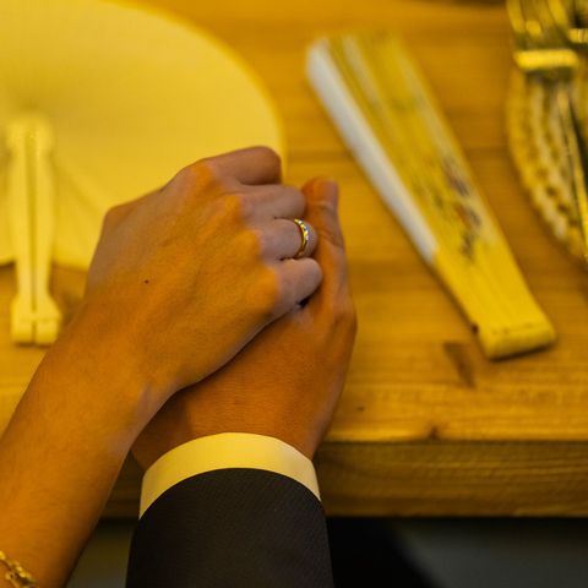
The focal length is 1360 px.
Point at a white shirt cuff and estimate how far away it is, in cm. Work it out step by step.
Position in the image: (226, 459)
Opposite edges: (147, 469), (309, 459)
Span in the image = sqrt((309 - 147)^2 + (469 - 459)^2) = 162 px
Actual span ≈ 7.0 cm
Distance from the camera = focal length * actual span / span in the image = 1360 * 7.0 / 162 = 58.8 cm
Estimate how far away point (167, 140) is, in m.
0.706
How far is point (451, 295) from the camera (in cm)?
66.6
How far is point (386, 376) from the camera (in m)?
0.635
